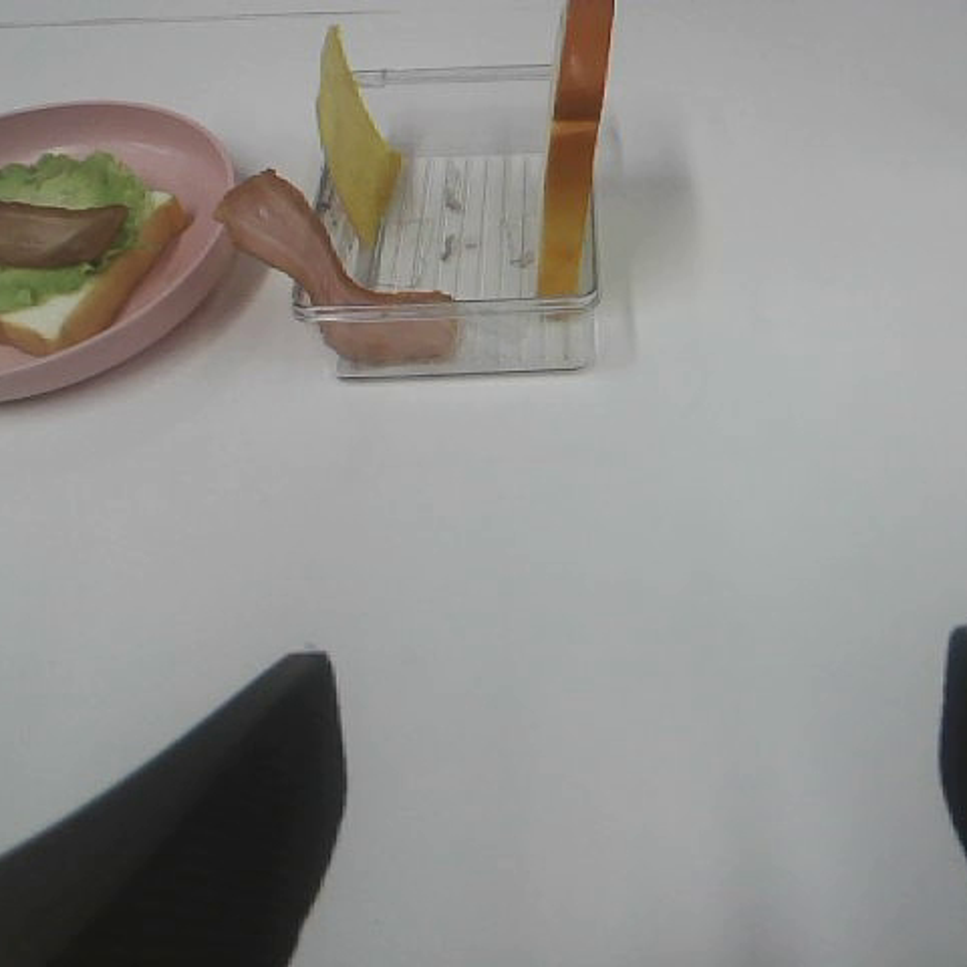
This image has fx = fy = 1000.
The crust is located 44.4 centimetres from the end effector's fingertips.
